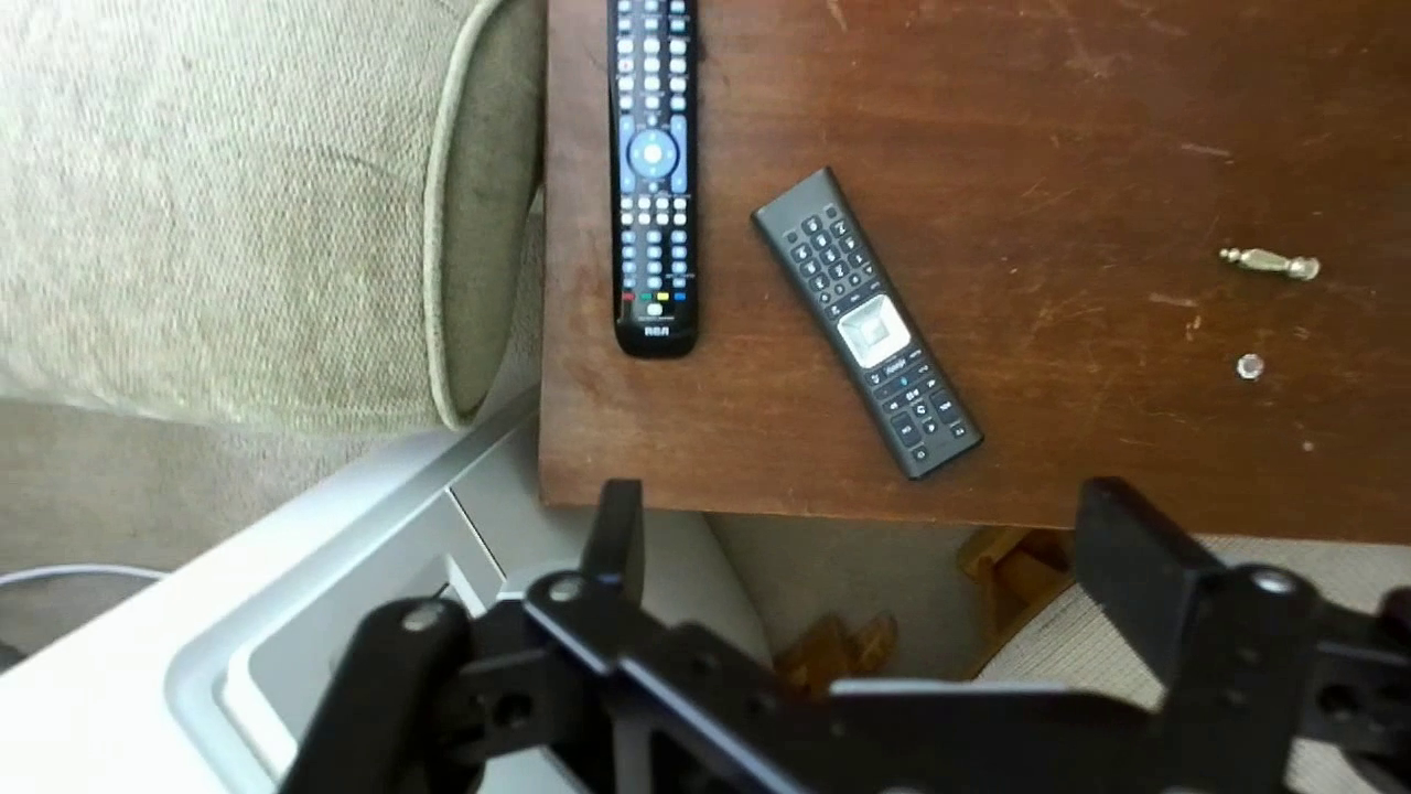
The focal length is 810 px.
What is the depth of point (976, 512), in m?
0.51
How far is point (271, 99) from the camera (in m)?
0.35
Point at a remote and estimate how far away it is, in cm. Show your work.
Location: (806, 222)
Edges: (789, 191), (944, 462)
Apparent size = sqrt((944 - 789)^2 + (462 - 191)^2) = 312 px
Physical size: about 18.1 cm
Distance from the camera = focal length * physical size / apparent size = 810 * 18.1 / 312 = 47.0 cm
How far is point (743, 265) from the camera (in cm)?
48.0
